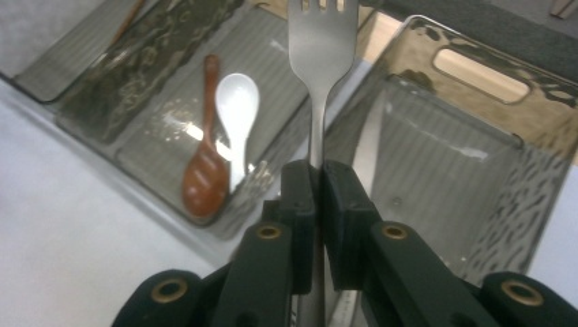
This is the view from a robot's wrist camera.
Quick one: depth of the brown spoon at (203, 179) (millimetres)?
262 millimetres.

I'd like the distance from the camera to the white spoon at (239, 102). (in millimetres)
293 millimetres.

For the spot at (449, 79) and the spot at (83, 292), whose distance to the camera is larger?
The spot at (449, 79).

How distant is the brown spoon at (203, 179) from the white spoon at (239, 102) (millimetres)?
85 millimetres.

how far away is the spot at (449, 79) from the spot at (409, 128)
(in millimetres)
60 millimetres.

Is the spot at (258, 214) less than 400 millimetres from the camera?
Yes.

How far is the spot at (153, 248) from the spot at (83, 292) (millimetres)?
65 millimetres.

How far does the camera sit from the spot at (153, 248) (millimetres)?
261 millimetres.

